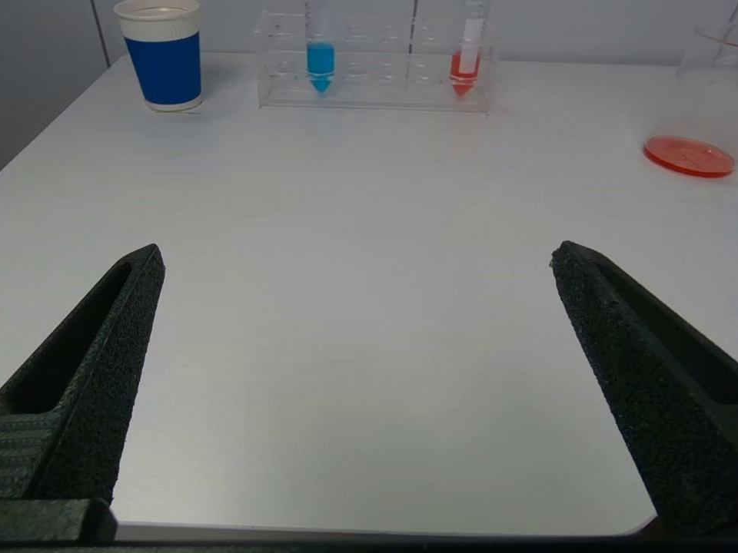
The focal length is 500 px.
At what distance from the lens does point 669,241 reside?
14.72 inches

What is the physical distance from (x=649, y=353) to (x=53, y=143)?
501mm

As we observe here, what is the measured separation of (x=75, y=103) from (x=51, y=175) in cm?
15.4

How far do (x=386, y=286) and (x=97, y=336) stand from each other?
23.9cm

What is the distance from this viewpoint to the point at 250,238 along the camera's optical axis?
34.4 cm

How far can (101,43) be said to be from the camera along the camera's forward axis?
0.647 metres

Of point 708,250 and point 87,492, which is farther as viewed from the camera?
point 708,250

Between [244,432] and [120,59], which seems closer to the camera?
[244,432]

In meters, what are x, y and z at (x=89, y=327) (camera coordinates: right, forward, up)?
(-0.052, 0.087, -0.009)

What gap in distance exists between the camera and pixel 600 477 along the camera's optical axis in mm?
233

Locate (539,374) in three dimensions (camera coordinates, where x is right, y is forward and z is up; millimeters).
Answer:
(90, 274, -52)

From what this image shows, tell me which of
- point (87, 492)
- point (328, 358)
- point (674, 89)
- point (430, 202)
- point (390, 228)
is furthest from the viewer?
point (674, 89)

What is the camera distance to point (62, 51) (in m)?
0.651

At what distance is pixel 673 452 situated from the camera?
0.273 ft

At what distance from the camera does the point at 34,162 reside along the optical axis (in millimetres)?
404

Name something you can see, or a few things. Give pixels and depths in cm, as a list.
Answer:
- red tube (463,71): 51.2 cm
- blue tube (320,59): 49.2 cm

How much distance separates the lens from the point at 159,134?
0.453m

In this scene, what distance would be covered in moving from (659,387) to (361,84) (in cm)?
49.3
